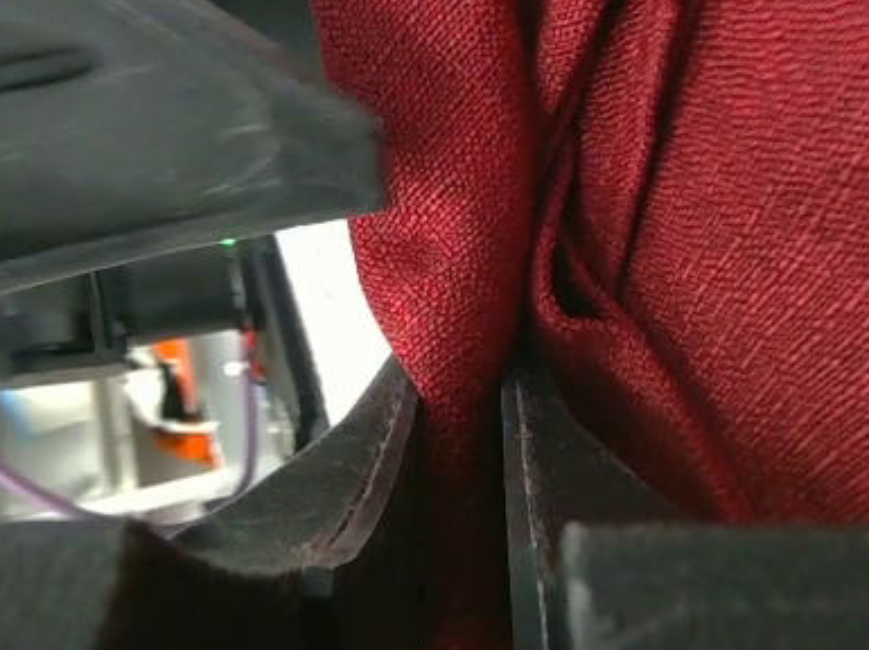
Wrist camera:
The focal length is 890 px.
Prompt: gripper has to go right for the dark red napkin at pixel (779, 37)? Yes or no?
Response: yes

